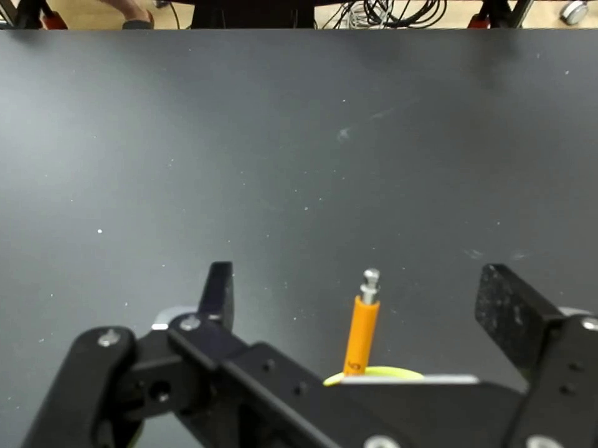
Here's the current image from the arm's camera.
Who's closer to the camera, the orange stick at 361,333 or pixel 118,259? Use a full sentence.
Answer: Weighing the orange stick at 361,333 against pixel 118,259 for camera distance, the nearer is the orange stick at 361,333.
